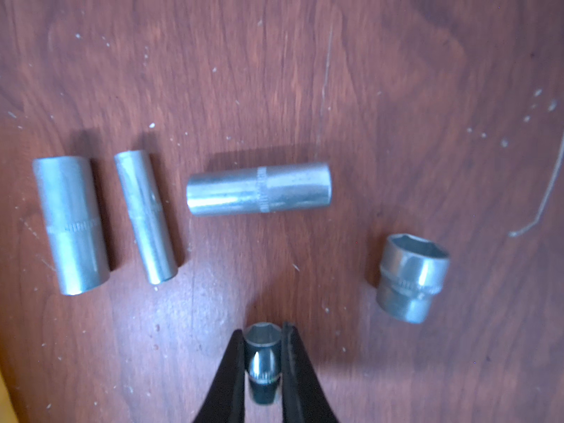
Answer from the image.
The small socket at (263, 351) appears at a camera distance of 3.3 inches.
Between the spot at (301, 83) and the spot at (127, 325), the one closer to the camera is the spot at (301, 83).
The spot at (46, 44) sits 3.3 inches from the camera.
